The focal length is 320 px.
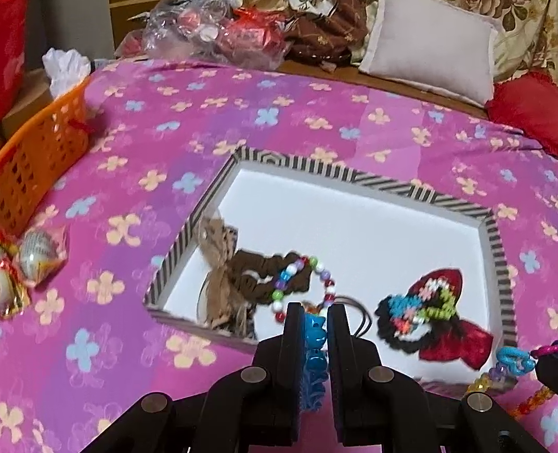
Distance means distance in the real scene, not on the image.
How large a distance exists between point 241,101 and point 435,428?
1.908ft

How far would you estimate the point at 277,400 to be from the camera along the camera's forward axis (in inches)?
2.86

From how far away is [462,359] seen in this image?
0.243m

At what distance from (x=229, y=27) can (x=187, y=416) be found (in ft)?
2.966

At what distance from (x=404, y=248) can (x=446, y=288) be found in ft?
0.251

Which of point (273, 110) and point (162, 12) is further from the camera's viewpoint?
point (162, 12)

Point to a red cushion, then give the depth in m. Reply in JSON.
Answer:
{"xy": [552, 127], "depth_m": 0.558}

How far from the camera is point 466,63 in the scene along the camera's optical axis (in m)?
0.713

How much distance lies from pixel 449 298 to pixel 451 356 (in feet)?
0.179

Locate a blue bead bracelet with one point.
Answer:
(313, 366)

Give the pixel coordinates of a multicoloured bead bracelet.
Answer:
(302, 278)

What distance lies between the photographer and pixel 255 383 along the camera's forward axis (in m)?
0.075

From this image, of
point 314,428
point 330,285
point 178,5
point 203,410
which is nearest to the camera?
point 203,410

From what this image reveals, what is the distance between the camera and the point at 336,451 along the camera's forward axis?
20.0cm

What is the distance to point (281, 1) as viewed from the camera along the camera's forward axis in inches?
31.17

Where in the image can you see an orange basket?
(16, 163)

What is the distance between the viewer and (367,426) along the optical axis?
2.42 inches

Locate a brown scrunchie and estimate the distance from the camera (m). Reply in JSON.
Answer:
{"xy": [260, 272], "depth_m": 0.284}

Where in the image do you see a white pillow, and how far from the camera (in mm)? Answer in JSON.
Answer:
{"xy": [432, 44], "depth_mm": 723}

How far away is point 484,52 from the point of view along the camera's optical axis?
72.1 centimetres

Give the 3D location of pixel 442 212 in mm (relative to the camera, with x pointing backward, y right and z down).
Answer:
(-360, 202, -19)

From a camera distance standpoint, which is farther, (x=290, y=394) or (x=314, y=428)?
(x=314, y=428)

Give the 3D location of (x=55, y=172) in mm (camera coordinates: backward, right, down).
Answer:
(-393, -338, -83)
